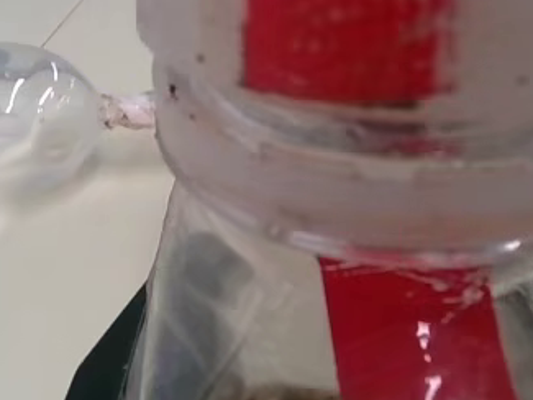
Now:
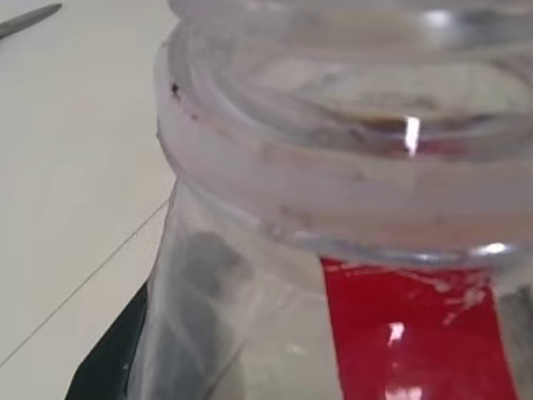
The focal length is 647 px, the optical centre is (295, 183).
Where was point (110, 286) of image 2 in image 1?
out of view
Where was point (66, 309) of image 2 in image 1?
out of view
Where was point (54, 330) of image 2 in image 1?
out of view
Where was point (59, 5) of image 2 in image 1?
out of view
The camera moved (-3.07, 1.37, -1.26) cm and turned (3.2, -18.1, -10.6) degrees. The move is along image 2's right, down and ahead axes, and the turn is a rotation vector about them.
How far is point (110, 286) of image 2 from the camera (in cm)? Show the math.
Same point in image 1: out of view, so can't triangulate
Depth ~ 28.9 cm
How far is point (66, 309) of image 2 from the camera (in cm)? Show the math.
Same point in image 1: out of view, so can't triangulate
Depth ~ 27.9 cm
